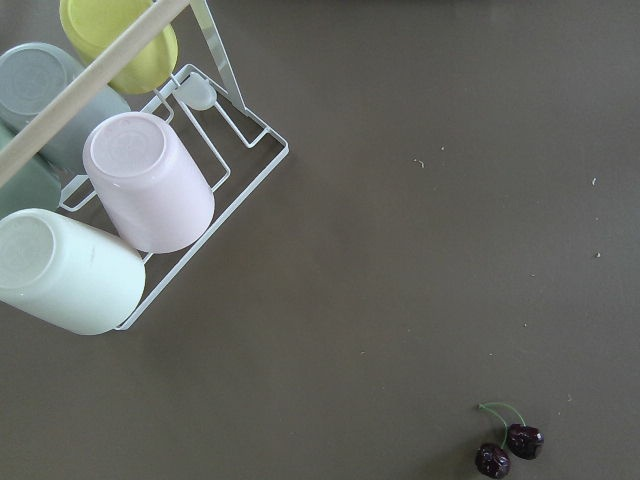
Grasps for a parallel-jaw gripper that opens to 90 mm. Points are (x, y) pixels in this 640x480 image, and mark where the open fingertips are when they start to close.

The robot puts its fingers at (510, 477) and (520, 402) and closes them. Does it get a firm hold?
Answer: Yes

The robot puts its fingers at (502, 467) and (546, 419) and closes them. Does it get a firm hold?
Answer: Yes

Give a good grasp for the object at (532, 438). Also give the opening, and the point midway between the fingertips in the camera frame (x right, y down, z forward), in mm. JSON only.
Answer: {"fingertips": [[507, 465], [530, 412]], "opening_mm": 48, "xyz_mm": [168, 166, 393]}

